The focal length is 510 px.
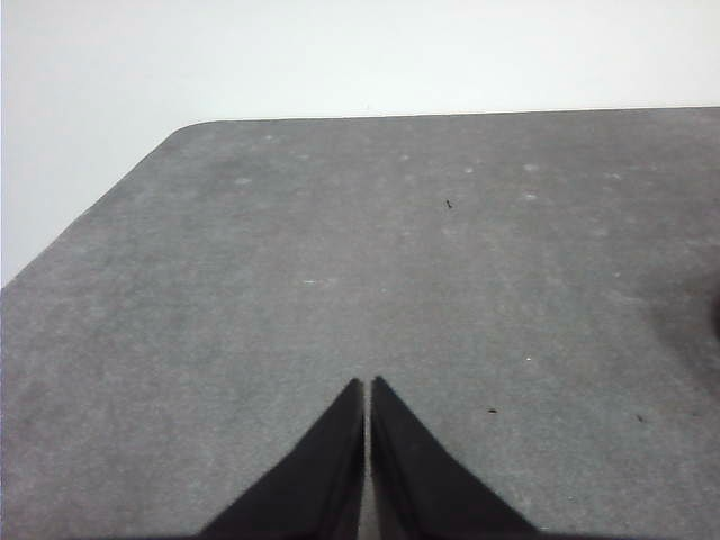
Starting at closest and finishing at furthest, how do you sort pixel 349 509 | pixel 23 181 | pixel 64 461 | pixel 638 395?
pixel 349 509 < pixel 64 461 < pixel 638 395 < pixel 23 181

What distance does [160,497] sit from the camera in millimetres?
233

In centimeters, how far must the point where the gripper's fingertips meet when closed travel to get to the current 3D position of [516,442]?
15.5

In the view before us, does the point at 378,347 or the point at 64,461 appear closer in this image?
the point at 64,461

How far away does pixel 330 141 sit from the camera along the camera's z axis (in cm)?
63.1

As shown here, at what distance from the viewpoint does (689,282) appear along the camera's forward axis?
0.35 metres

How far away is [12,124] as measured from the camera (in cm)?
70.7

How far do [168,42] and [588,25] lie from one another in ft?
1.73

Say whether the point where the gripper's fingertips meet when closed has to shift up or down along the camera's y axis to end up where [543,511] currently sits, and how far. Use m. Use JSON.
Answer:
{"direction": "down", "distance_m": 0.073}

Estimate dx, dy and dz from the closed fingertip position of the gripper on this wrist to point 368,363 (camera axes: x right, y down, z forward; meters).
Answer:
(-0.001, 0.025, 0.175)

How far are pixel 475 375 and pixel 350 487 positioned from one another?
202mm

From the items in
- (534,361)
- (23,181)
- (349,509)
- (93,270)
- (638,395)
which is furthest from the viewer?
(23,181)

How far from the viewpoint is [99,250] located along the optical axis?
0.42m

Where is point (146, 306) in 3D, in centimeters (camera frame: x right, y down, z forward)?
(-15.3, 2.5, 35.5)

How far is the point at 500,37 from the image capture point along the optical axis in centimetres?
64.0

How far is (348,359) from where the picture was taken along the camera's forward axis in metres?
0.30

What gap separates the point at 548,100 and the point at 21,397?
0.65 meters

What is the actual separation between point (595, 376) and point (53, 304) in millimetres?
358

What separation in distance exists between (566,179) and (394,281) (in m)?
0.24

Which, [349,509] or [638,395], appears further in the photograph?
[638,395]

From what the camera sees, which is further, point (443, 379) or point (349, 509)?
point (443, 379)

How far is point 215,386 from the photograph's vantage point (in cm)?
28.9

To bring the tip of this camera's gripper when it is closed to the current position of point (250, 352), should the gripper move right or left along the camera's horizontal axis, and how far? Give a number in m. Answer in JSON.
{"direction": "left", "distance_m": 0.073}

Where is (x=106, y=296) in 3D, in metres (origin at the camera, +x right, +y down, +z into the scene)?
(-0.187, 0.018, 0.367)

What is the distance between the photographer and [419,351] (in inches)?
12.05

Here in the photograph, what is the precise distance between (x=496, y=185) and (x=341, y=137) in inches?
8.90

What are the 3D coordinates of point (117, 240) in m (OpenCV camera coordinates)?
(-0.213, -0.026, 0.437)
